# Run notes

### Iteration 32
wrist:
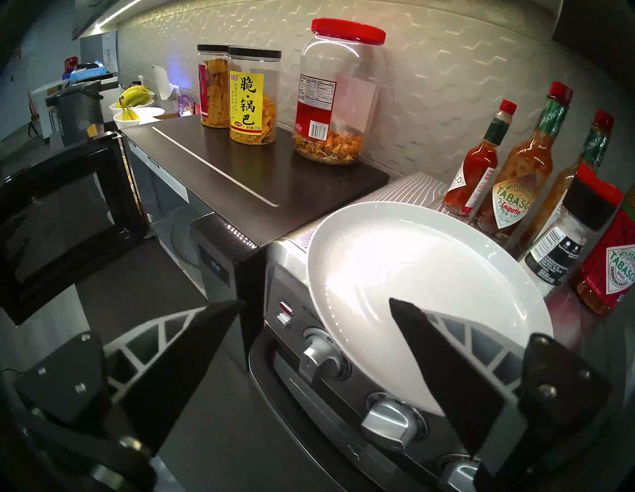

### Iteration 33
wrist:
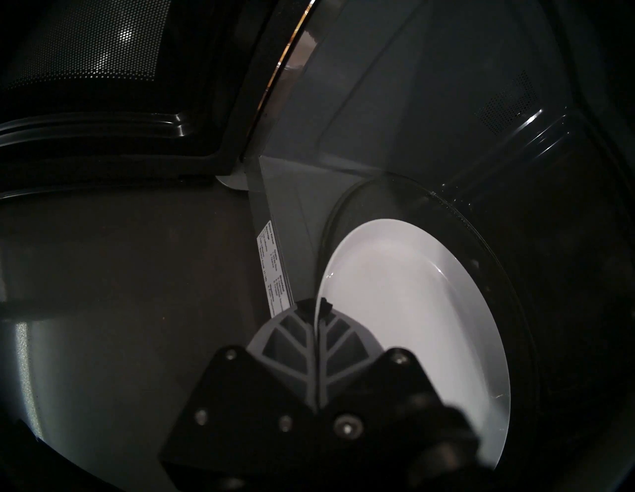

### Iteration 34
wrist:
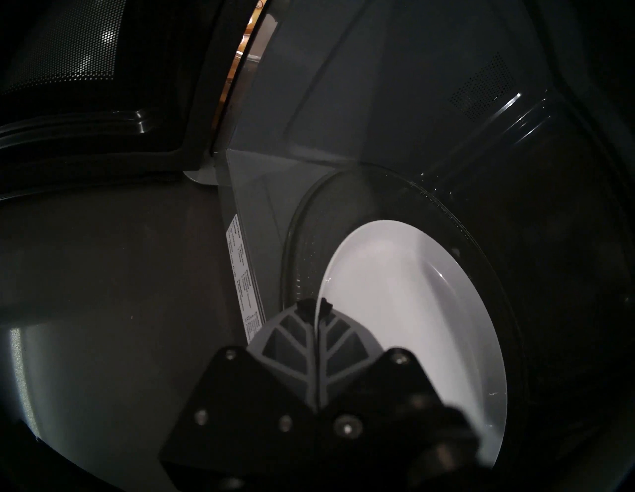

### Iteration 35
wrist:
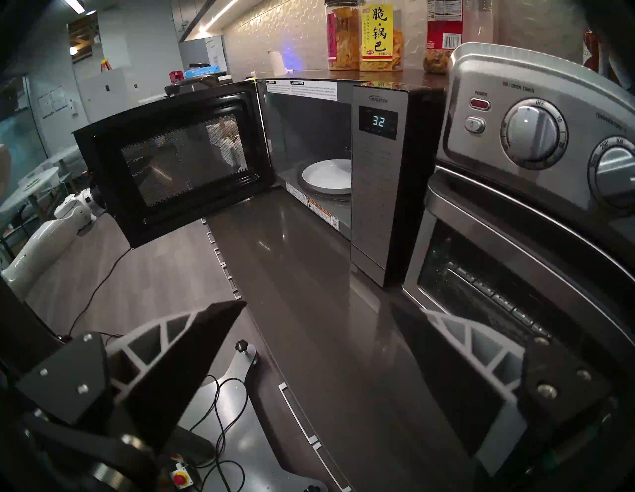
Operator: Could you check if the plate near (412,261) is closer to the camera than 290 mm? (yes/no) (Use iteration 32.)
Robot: yes
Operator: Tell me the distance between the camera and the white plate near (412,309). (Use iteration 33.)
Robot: 186 mm
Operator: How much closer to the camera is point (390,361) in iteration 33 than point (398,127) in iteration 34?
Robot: 157 mm
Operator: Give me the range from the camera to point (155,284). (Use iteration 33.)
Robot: 146 mm
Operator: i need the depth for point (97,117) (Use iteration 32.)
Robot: 995 mm
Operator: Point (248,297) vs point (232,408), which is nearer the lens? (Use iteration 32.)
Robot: point (248,297)
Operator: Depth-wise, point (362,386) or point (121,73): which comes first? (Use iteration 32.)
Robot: point (362,386)
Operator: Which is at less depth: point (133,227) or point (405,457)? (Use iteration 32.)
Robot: point (405,457)
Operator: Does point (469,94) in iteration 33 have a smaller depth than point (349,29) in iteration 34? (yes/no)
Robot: no
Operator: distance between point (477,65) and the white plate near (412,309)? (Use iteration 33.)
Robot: 201 mm
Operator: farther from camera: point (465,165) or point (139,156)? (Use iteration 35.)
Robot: point (139,156)
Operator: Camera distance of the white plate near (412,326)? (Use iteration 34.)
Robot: 181 mm
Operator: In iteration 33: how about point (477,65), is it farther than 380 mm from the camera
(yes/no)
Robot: no
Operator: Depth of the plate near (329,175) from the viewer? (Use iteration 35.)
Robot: 645 mm
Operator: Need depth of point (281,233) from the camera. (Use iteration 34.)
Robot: 165 mm
